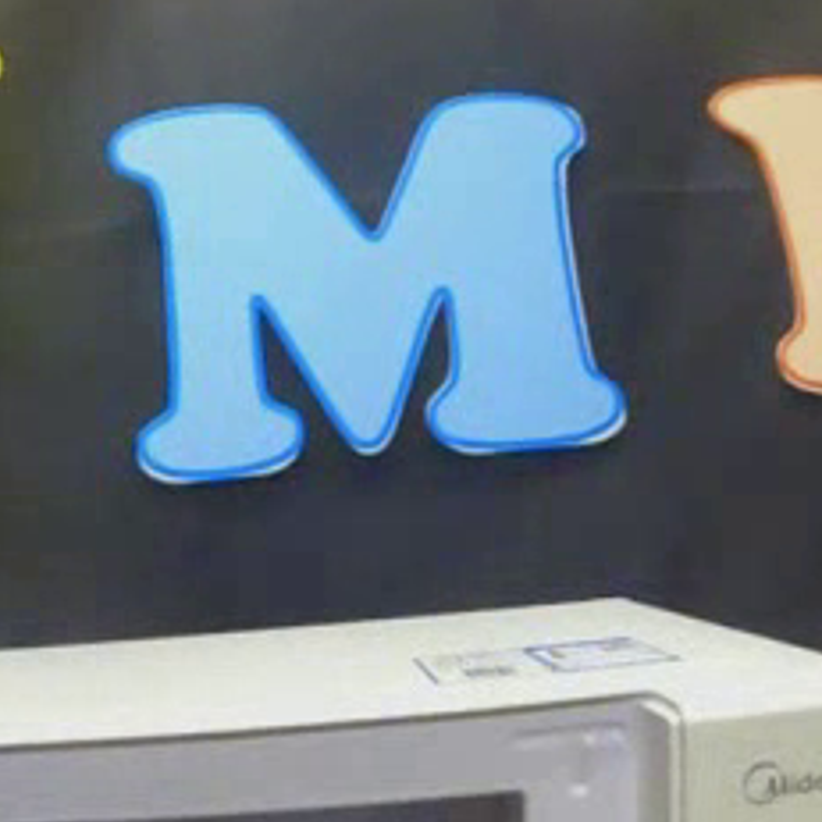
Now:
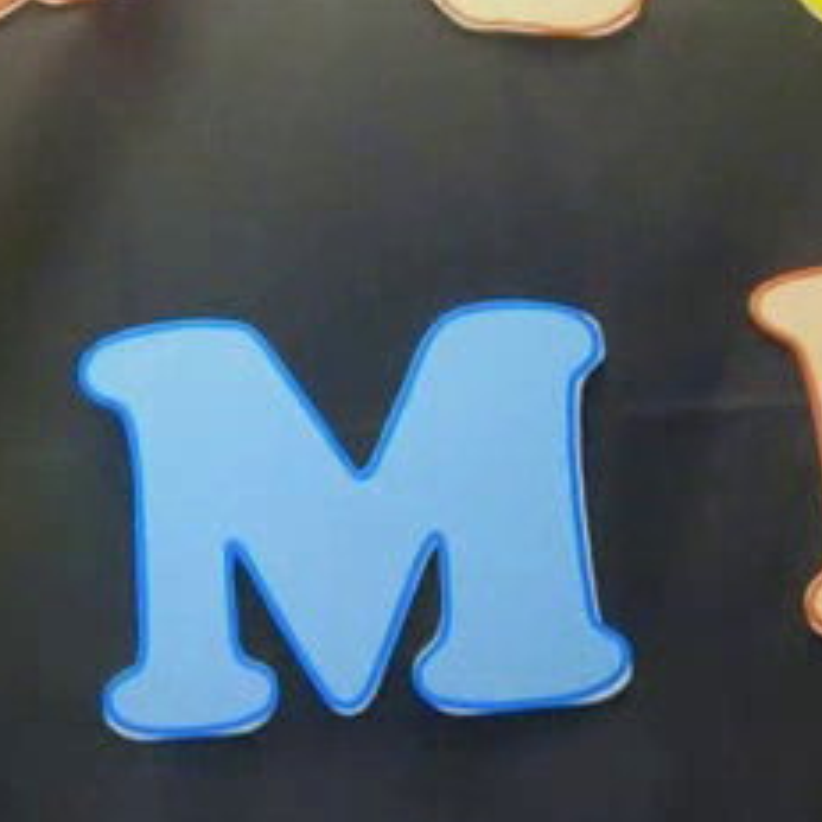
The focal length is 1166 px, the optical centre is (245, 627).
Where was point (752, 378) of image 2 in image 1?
[717, 167]
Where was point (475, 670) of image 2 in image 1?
[483, 413]
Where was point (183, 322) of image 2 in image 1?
[204, 107]
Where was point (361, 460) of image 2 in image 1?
[371, 225]
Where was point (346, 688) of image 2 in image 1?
[366, 429]
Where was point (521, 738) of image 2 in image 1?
[526, 478]
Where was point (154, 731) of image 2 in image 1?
[186, 473]
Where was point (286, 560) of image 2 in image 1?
[307, 314]
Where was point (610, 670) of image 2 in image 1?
[606, 415]
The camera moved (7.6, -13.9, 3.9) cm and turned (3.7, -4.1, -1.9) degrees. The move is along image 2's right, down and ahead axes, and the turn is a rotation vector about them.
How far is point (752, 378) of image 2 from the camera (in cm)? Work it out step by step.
Match in image 1: (717, 167)
Lens distortion: too large to triangulate
Estimated depth ≈ 70.5 cm
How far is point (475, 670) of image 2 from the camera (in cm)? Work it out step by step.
Match in image 1: (483, 413)
Lens distortion: too large to triangulate
Estimated depth ≈ 71.0 cm
